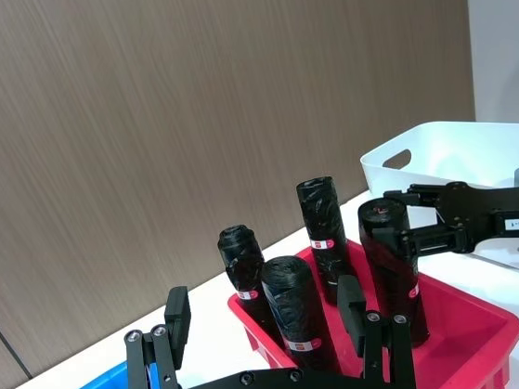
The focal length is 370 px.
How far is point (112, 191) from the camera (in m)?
0.521
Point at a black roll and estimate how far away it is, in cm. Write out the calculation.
Location: (287, 276)
Opposite edges: (277, 325), (322, 310)
Size in pixels = sqrt((322 - 277)^2 + (325 - 310)^2) = 47 px
True size: about 4.0 cm
Depth = focal length * true size / size in pixels = 370 * 4.0 / 47 = 31.5 cm
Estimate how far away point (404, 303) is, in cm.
36.1
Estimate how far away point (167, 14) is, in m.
0.511
